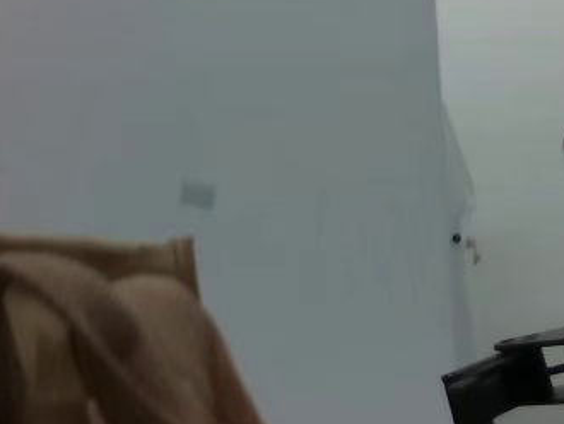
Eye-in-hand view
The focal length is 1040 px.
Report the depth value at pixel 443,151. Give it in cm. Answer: 87.2
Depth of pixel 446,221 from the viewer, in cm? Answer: 86.7
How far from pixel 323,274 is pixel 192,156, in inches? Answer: 5.9
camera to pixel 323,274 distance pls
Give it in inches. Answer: 34.4
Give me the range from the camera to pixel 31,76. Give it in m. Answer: 0.908
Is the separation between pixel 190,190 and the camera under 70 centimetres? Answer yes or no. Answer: No
